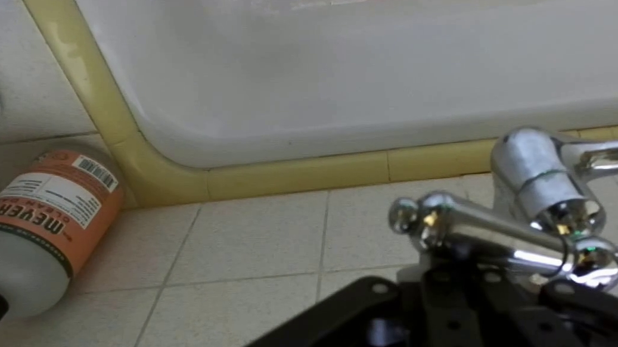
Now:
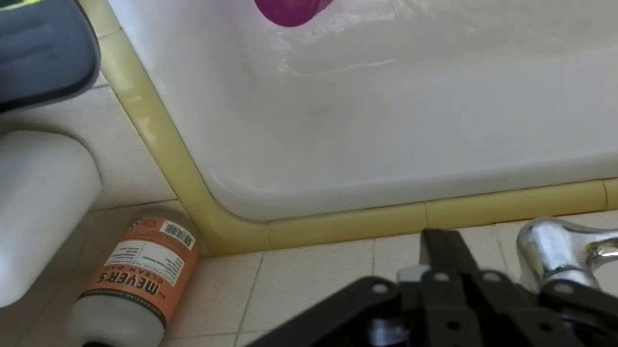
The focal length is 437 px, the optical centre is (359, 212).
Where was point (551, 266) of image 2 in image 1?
[532, 173]
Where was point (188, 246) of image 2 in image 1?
[107, 187]
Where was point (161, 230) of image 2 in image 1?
[74, 164]
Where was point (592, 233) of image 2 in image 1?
[583, 143]
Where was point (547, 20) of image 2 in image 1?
out of view
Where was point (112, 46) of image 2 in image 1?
out of view
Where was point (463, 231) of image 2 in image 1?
[428, 182]
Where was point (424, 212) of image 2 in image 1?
[385, 161]
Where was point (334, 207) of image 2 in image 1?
[285, 154]
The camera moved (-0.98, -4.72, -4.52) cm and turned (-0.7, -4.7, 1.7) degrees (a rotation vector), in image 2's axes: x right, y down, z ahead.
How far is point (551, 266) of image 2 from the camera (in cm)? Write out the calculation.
In image 1: (532, 173)
Lens distortion: small
With the camera's turn undone = (532, 173) rotated by (0.7, 4.7, -1.7) degrees = (574, 160)
Shift in y = 160 - 266 = -106 px
Pixels from centre = 160 - 212 = -52 px
Depth = (focal length * move down - pixels from centre * move ahead) / shift = (437 * (-4.72) - (-52) * (-4.52)) / (-106) = (-2062.64 - 235.04) / (-106) = -2297.68 / (-106) = 21.7 cm
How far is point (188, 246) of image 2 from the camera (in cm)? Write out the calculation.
In image 1: (107, 187)
Lens distortion: small
With the camera's turn undone = (107, 187) rotated by (0.7, 4.7, -1.7) degrees = (152, 189)
Shift in y = 189 - 246 = -57 px
Pixels from centre = 189 - 212 = -23 px
Depth = (focal length * move down - pixels from centre * move ahead) / shift = (437 * (-4.72) - (-23) * (-4.52)) / (-57) = (-2062.64 - 103.96) / (-57) = -2166.6 / (-57) = 38.0 cm
